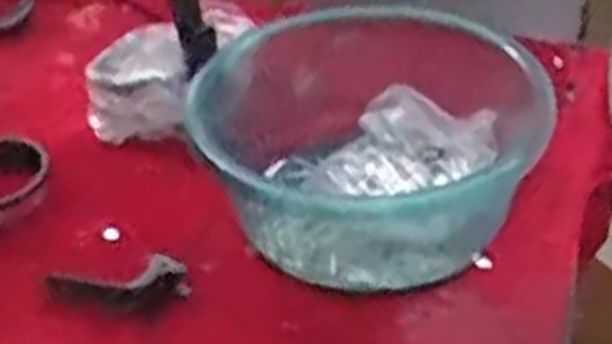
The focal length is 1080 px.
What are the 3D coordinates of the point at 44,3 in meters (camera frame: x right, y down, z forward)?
(-0.203, -0.131, 0.849)

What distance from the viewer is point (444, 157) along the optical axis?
0.652m

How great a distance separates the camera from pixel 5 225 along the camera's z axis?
2.217 feet

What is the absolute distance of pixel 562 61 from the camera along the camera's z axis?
0.730 meters

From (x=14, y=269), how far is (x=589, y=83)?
0.392 meters

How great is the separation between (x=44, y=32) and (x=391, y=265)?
1.242 feet

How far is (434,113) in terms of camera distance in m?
0.663

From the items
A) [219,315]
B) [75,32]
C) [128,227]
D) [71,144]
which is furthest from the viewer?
[75,32]

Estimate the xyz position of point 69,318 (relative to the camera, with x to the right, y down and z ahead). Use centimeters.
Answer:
(-13.1, 8.1, 61.0)

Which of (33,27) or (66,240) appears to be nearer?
(66,240)

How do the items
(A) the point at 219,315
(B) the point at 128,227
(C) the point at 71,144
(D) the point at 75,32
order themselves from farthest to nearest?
(D) the point at 75,32 → (C) the point at 71,144 → (B) the point at 128,227 → (A) the point at 219,315

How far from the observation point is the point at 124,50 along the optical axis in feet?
2.381

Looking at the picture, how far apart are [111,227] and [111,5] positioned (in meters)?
0.241

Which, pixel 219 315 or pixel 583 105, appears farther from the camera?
pixel 583 105

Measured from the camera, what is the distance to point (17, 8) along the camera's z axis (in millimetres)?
831

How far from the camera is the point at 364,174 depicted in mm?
642

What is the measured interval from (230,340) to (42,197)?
17.9cm

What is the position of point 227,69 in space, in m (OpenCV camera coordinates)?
(-0.048, -0.062, 0.654)

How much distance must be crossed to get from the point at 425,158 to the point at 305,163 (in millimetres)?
81

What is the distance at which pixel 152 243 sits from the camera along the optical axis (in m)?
0.650

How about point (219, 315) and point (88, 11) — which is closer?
point (219, 315)

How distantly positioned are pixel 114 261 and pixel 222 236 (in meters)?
0.066

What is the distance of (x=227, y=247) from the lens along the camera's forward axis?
63.4 cm
